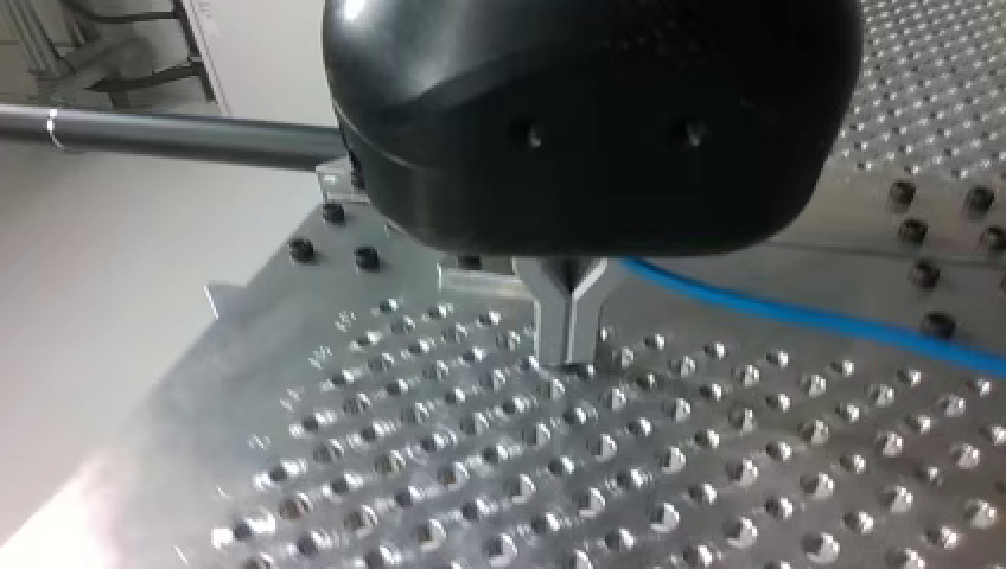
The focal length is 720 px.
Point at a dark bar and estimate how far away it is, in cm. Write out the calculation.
Position in the image: (274, 145)
Opposite edges: (170, 156), (174, 116)
Apparent size = sqrt((174 - 170)^2 + (156 - 116)^2) = 40 px
Real size ≈ 2.6 cm
Depth = focal length * real size / apparent size = 720 * 2.6 / 40 = 46.8 cm
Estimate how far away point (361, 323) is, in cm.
26.9
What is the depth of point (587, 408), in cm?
22.9
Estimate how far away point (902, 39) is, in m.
0.451
